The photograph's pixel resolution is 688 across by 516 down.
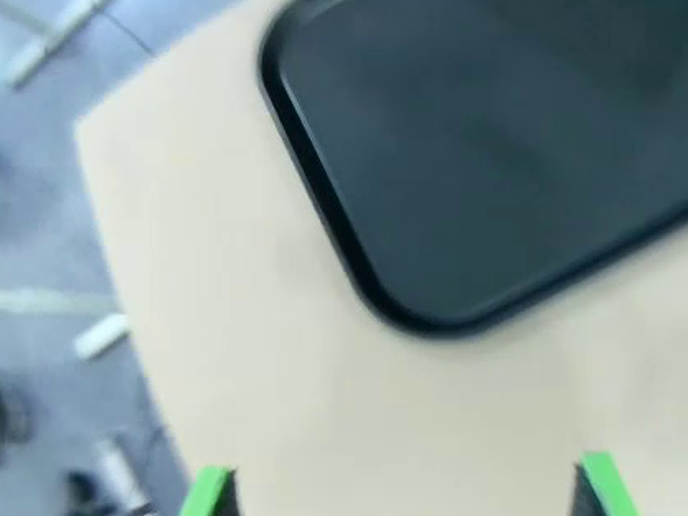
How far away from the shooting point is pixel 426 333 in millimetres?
331

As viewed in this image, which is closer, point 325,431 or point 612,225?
point 612,225

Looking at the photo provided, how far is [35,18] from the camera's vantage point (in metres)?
1.606

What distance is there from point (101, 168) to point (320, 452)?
0.891 feet

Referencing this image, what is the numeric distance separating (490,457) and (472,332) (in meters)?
0.074

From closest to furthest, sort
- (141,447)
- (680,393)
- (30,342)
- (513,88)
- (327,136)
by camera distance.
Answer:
(680,393) → (513,88) → (327,136) → (141,447) → (30,342)

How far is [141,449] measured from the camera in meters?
1.368

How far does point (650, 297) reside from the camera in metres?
0.303

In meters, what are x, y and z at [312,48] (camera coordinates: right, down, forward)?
(-0.023, -0.142, 0.389)

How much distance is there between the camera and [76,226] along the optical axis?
1551 mm

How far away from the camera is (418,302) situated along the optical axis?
34.4 centimetres

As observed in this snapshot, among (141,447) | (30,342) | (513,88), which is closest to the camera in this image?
(513,88)

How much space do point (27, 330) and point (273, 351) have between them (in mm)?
1468

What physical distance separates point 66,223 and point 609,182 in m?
1.560

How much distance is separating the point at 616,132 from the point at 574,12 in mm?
86

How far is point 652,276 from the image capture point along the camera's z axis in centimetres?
30.4

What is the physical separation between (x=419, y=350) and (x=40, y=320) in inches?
58.86

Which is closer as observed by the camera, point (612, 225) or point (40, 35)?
point (612, 225)

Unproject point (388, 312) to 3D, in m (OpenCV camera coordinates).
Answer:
(0.025, 0.031, 0.341)

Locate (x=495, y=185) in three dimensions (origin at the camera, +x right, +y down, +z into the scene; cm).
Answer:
(8.7, -4.3, 33.8)

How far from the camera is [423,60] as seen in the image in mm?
363

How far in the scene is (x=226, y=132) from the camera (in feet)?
1.326

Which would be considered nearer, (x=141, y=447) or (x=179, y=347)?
(x=179, y=347)
